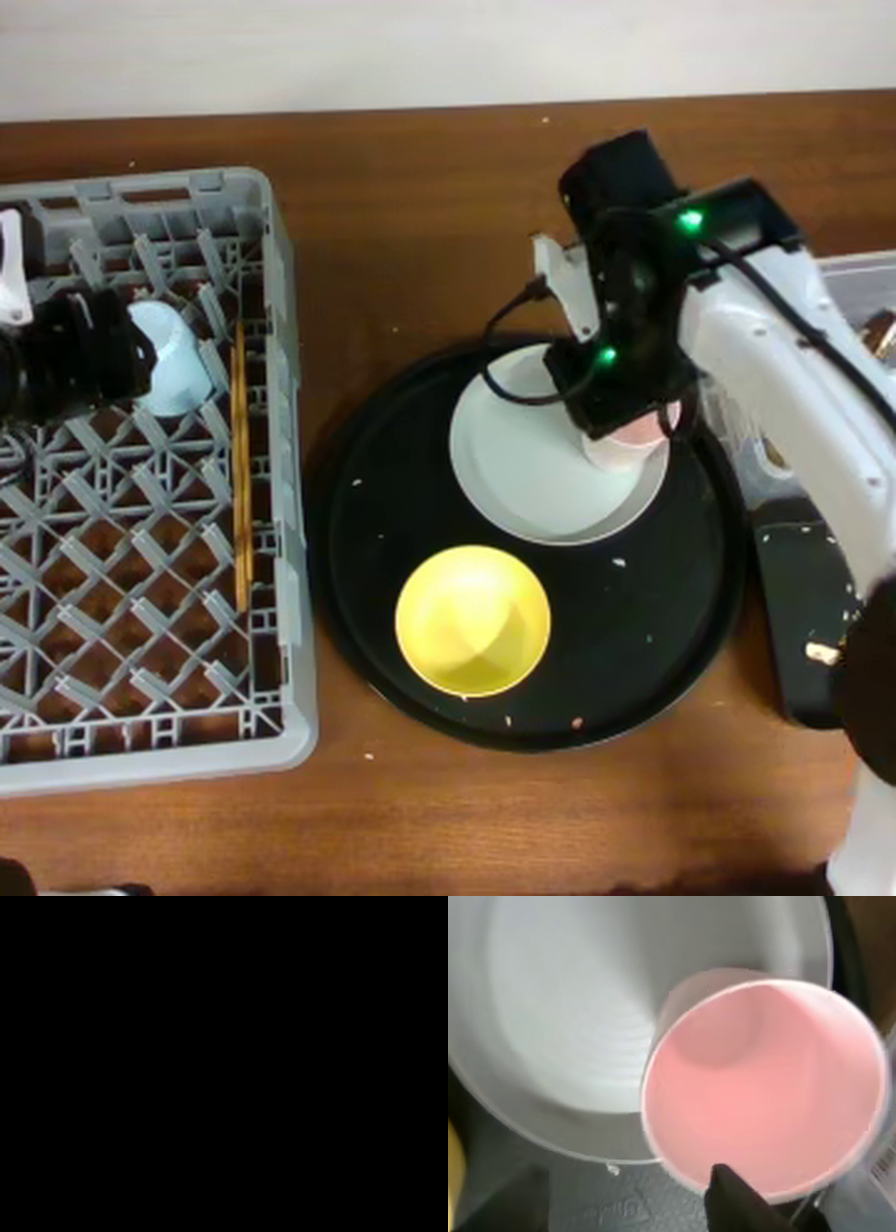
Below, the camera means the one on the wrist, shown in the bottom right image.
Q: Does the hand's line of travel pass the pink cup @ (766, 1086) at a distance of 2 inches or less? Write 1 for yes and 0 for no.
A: 0
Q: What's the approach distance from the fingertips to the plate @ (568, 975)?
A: 130 millimetres.
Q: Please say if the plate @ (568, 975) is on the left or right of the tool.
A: Left.
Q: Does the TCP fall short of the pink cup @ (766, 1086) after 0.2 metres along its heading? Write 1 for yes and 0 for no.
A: 0
